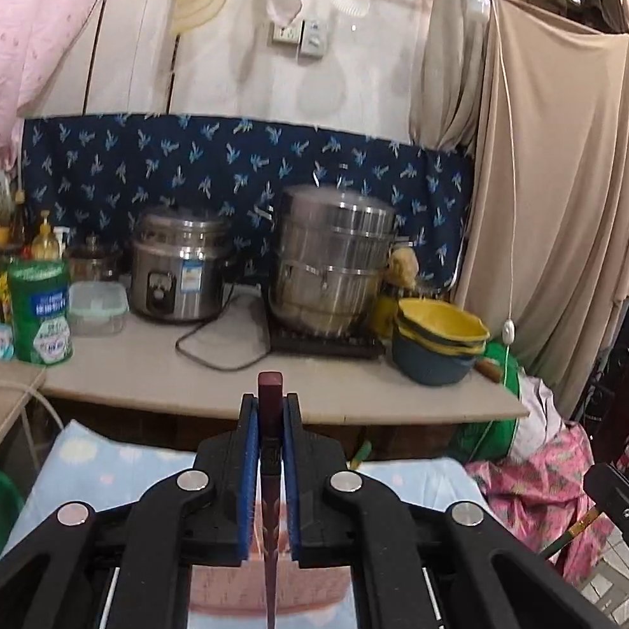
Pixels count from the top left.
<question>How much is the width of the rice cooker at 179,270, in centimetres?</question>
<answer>It's about 22.3 centimetres across.</answer>
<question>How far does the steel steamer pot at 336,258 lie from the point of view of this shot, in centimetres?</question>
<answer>That's 81.8 centimetres.</answer>
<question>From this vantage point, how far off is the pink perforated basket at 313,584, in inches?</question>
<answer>Depth: 12.5 inches.</answer>
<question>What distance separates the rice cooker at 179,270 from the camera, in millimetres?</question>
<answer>881 millimetres or so.</answer>
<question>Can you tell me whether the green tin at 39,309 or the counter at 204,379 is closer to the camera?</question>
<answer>The green tin is the nearer one.</answer>
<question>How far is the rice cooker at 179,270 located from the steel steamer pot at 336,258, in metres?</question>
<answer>They're about 0.355 metres apart.</answer>
